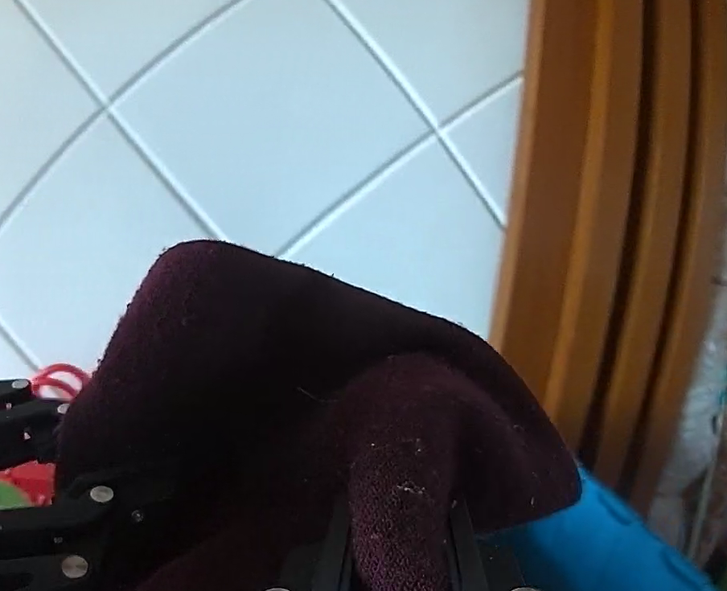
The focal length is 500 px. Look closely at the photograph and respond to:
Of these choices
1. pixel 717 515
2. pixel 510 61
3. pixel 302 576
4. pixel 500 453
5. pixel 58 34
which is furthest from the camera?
pixel 717 515

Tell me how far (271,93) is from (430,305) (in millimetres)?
488

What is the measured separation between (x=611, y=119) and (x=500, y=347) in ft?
1.54

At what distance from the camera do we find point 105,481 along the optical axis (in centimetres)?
12.2

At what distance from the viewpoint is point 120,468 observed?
0.13 meters

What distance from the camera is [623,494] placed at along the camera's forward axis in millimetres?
969

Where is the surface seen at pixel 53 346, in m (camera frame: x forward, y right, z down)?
(0.797, -0.581, 0.072)

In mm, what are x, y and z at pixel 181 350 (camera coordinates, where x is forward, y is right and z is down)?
(143, -55, 15)

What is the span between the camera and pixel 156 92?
2.513 ft

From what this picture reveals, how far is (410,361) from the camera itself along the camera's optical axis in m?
0.14

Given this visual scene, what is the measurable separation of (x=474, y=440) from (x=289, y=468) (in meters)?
0.06

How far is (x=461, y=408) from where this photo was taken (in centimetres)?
12.1

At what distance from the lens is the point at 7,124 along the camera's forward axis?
0.71 meters

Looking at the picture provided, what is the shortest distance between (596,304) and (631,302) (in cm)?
9.4

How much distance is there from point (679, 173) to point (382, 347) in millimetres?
950

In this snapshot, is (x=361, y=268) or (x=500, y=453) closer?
(x=500, y=453)

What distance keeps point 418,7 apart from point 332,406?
900 millimetres

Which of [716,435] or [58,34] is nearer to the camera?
[58,34]

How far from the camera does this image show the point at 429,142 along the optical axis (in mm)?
881

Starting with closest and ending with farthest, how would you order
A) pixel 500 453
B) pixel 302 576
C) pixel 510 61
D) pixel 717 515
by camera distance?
1. pixel 302 576
2. pixel 500 453
3. pixel 510 61
4. pixel 717 515

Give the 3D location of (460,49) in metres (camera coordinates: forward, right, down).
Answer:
(0.856, 0.172, -0.476)

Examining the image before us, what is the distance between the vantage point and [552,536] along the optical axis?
52.9 centimetres

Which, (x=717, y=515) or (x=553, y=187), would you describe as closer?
(x=553, y=187)
